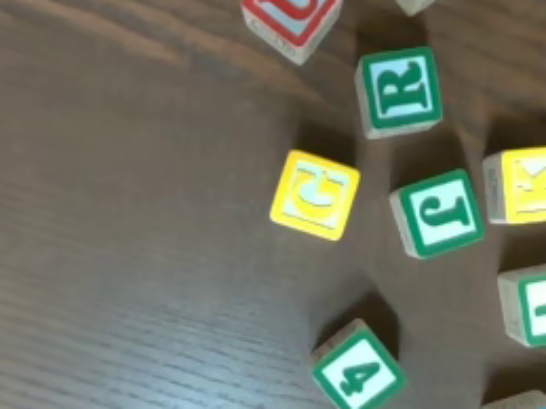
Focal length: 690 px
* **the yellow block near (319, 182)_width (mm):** 30
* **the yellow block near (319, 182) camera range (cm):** 27.6
